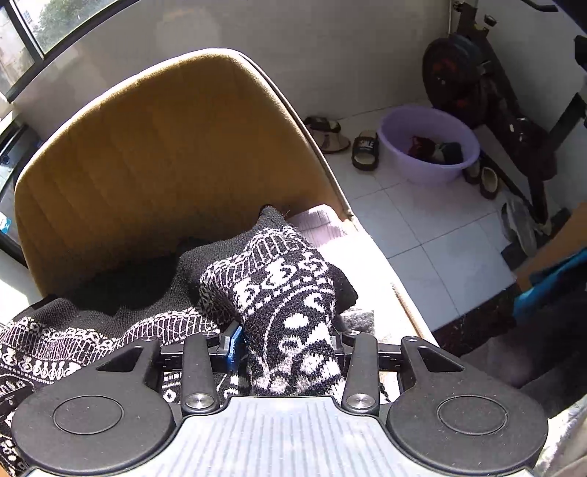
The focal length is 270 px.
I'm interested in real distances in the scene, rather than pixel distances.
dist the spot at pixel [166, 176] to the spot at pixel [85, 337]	18 centimeters.
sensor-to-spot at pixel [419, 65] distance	112 centimeters.
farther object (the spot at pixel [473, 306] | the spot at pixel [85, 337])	The spot at pixel [473, 306].
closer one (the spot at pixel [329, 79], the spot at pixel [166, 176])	The spot at pixel [166, 176].
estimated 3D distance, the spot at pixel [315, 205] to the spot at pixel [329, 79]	125 centimeters.
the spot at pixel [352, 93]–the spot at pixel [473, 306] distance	118 centimeters.
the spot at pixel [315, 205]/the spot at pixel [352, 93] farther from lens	The spot at pixel [352, 93].
